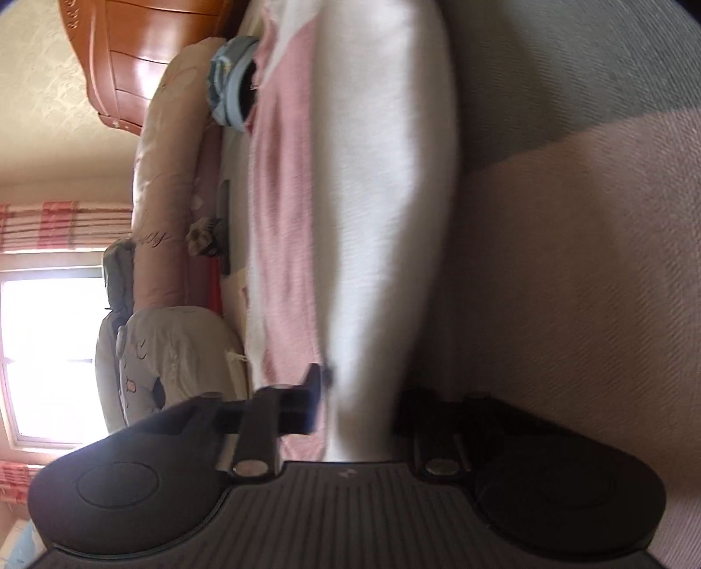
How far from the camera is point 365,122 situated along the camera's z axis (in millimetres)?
122

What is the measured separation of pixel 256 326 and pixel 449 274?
21.2 centimetres

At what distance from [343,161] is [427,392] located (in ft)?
0.338

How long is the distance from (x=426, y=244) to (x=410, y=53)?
0.073 metres

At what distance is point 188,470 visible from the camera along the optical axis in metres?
0.056

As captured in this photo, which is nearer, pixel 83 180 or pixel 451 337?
pixel 451 337

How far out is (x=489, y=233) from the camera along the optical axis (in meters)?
0.093

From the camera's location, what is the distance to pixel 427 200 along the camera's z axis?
0.326ft

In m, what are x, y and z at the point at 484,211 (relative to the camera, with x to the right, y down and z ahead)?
(0.043, -0.026, 0.094)

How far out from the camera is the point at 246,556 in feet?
0.125

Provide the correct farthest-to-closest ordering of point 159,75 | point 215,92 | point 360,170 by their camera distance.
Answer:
1. point 159,75
2. point 215,92
3. point 360,170

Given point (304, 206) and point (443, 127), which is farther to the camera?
point (304, 206)

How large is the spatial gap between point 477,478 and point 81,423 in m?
2.893

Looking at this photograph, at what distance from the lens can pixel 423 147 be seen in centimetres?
9.7

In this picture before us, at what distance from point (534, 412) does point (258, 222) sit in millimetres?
223

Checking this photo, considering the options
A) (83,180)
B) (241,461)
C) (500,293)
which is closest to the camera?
(241,461)

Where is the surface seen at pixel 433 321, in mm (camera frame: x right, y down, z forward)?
(31, 9, 115)

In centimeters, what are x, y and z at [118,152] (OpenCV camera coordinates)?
(-146.9, -92.1, 157.3)

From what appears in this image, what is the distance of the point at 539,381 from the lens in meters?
0.078

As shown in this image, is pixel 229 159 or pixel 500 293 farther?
pixel 229 159

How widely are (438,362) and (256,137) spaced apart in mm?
242

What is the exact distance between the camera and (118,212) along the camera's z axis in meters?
1.823

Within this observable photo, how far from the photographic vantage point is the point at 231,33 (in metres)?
0.678
